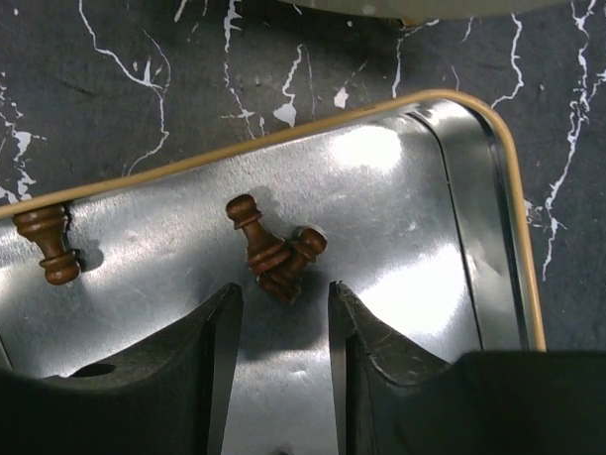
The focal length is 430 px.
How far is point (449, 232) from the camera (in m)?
0.165
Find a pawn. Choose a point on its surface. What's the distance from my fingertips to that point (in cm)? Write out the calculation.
Where the fingertips would meet: at (282, 293), depth ≈ 14.9 cm
Pawn: at (267, 252), depth ≈ 14.8 cm
Ahead = object depth − fingertip depth = 14.8 − 14.9 = -0.1 cm
Right of the fingertips ≈ -0.5 cm
Down from the fingertips ≈ -1.4 cm
Distance = √(ahead² + right² + down²) = √((-0.1)² + (-0.5)² + (-1.4)²) = 1.5 cm
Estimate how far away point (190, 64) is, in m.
0.154
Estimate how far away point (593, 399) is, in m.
0.032
